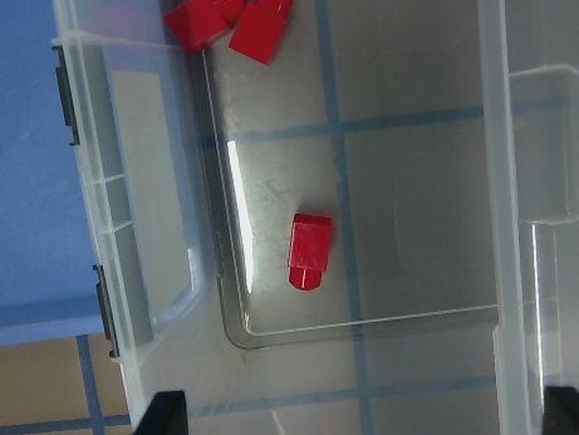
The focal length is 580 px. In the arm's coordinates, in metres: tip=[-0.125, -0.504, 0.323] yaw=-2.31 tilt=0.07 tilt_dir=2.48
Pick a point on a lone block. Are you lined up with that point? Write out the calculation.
Lone block: pixel (309, 252)
Spot straight below the gripper: (328, 190)
Error right in the picture ≈ -0.016 m
Error up in the picture ≈ -0.042 m
Picture right, in the arm's axes = (cos(yaw), sin(yaw)) = (cos(-2.31), sin(-2.31)) = (-0.674, -0.739)
Picture up, in the arm's axes = (-sin(yaw), cos(yaw)) = (0.739, -0.674)
Move = error right * picture right + error up * picture up = -0.016 * (-0.674, -0.739) + (-0.042) * (0.739, -0.674) = (-0.020, 0.040) m
New position = tip + move = (-0.125, -0.504) + (-0.020, 0.040) = (-0.145, -0.464) m
Distance to move = sqrt((-0.020)^2 + 0.040^2) = 0.045 m
Lined up (within 0.02 m)? 0.045 >= 0.02, so no
